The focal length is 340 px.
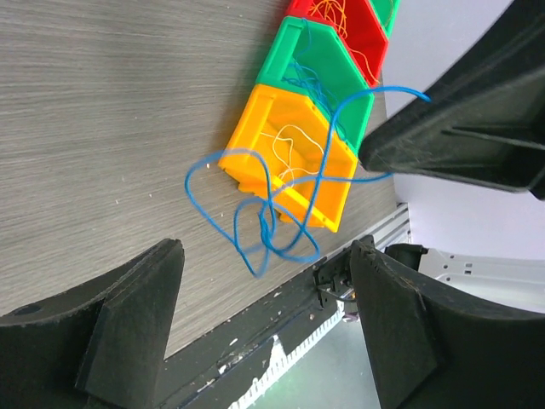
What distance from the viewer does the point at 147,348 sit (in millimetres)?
106

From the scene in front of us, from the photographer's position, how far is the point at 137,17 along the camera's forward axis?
0.329m

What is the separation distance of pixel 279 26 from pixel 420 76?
15.50 inches

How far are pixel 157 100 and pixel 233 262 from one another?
20.8 cm

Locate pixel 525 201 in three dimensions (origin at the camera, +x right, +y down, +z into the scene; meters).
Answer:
(0.515, -0.010, 0.674)

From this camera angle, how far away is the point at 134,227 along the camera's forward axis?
12.92 inches

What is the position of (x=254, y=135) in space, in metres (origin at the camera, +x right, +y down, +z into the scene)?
(-0.022, -0.082, 0.386)

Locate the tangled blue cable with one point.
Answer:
(272, 230)

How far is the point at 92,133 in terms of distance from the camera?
0.300 meters

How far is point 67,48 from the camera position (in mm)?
284

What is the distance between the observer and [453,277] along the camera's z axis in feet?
1.501

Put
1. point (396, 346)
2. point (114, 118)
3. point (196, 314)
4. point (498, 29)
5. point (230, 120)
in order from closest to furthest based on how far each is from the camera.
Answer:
point (396, 346) → point (498, 29) → point (114, 118) → point (196, 314) → point (230, 120)

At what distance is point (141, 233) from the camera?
1.096ft

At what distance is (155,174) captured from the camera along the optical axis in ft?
1.131

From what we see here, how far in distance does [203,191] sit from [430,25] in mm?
620

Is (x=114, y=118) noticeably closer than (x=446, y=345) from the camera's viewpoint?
No

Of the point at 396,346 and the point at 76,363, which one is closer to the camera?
the point at 76,363

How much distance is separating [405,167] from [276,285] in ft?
1.171
